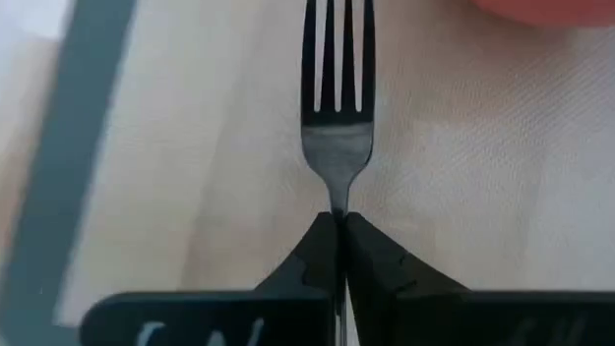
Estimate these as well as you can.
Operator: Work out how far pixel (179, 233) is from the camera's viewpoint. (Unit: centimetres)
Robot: 12.3
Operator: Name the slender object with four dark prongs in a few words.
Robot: A fork
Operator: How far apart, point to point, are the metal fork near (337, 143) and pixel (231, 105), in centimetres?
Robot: 4.8
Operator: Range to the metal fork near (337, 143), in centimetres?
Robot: 10.3
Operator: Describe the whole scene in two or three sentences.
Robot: A metal fork lies between the black jaws of a gripper, with its tines pointing away from the gripper. Beneath it is a pale, cream-coloured surface with a grey-green stripe on the left. Part of a red object shows at the top right corner.
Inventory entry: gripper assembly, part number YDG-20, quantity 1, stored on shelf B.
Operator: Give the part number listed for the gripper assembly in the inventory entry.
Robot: YDG-20
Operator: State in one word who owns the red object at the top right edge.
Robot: Unknown
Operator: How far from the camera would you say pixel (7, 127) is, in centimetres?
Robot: 12.1
